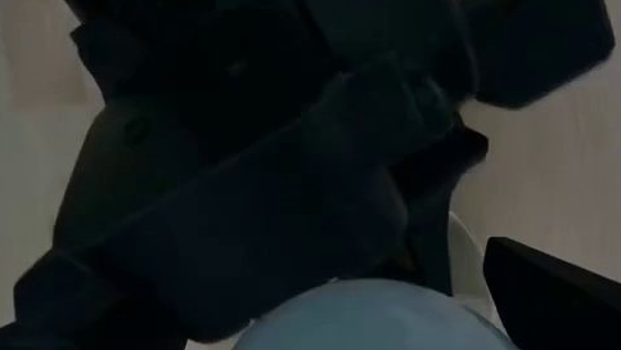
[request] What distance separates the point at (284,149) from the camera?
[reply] 6.3cm
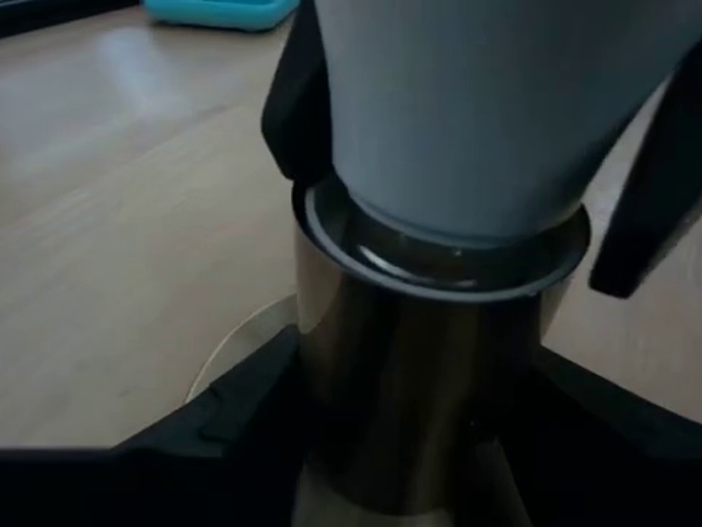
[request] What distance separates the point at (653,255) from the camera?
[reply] 6.1cm
